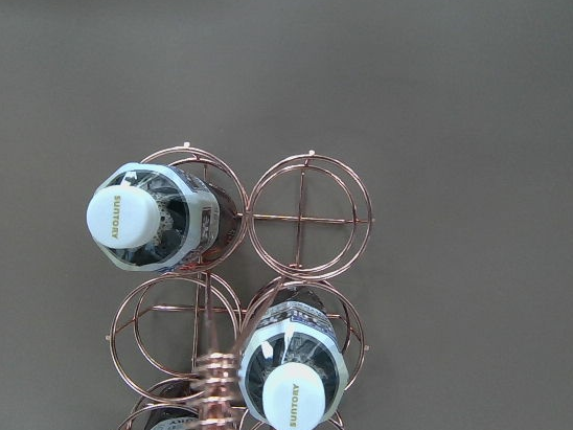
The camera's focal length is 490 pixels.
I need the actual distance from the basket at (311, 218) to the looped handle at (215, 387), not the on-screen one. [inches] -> 8 in.
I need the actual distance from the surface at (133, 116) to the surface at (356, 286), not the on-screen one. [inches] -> 10 in.
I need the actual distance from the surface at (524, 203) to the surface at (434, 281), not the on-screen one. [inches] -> 4 in.
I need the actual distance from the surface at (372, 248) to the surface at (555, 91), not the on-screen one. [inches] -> 9 in.
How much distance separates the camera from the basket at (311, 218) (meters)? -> 0.45 m.
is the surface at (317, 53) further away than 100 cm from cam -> No.
